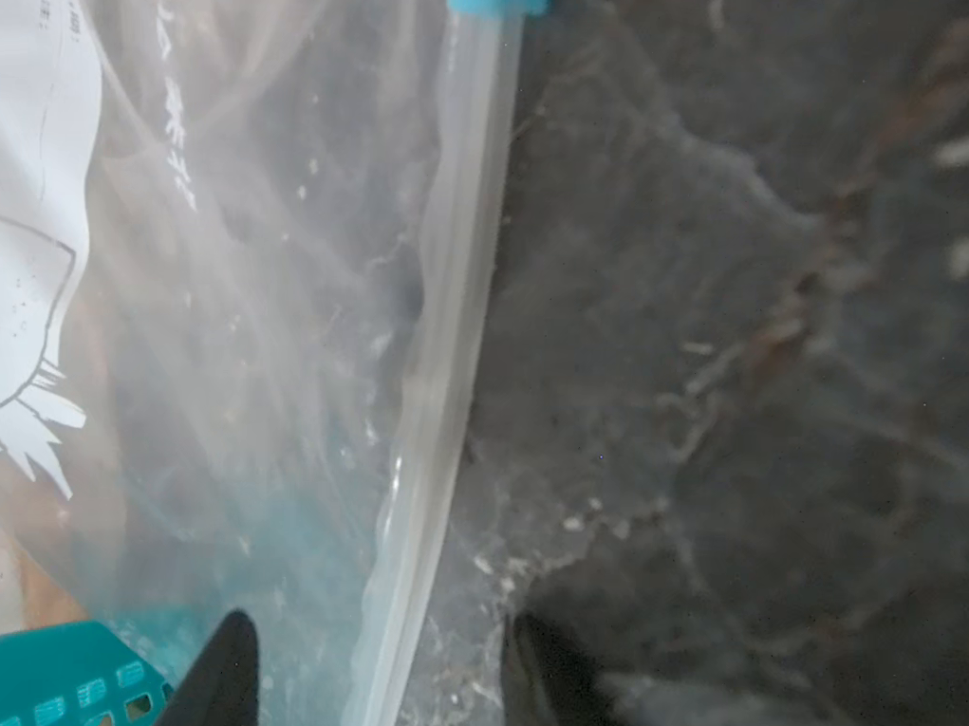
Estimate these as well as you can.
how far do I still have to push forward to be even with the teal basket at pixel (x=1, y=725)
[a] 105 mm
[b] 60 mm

[b] 60 mm

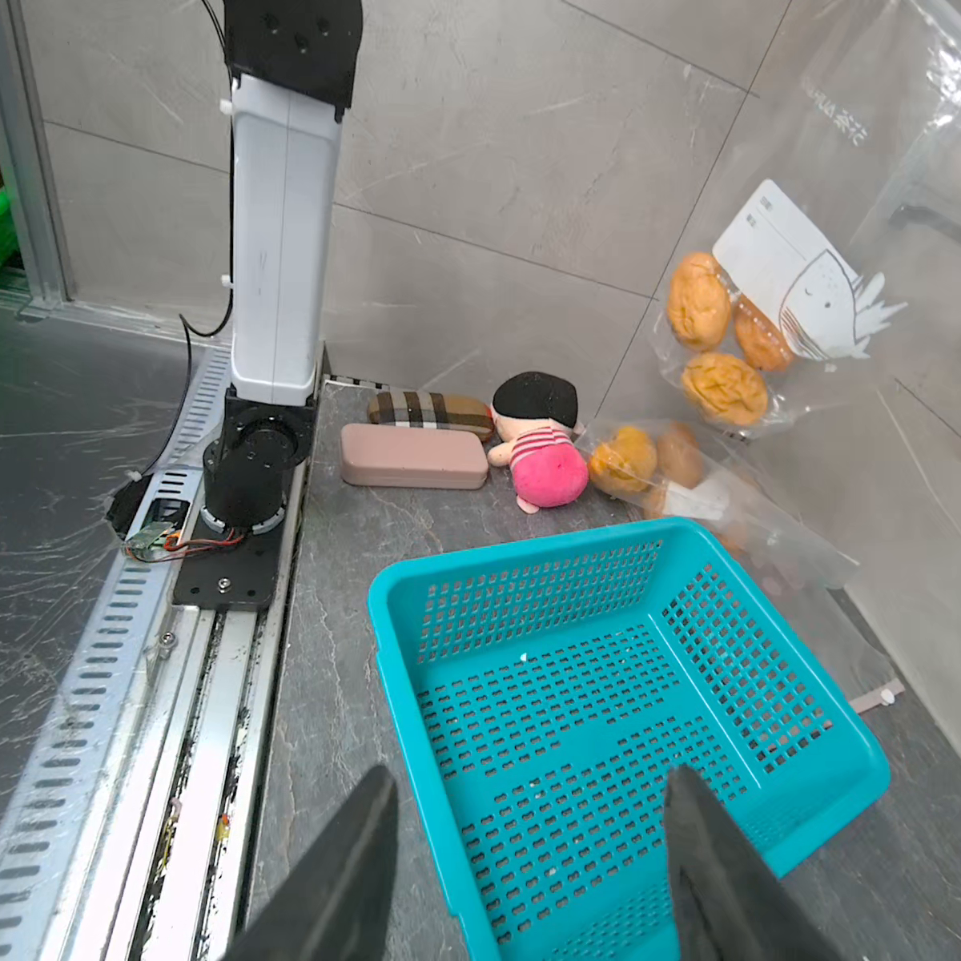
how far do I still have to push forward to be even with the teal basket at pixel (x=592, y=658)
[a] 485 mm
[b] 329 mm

[b] 329 mm

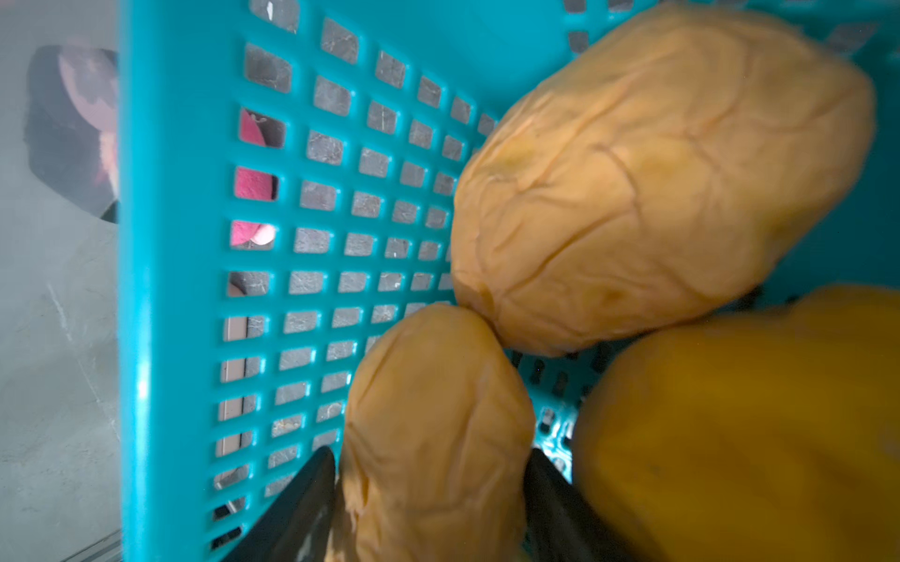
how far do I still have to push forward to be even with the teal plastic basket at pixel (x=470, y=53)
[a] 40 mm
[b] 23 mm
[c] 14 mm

[a] 40 mm

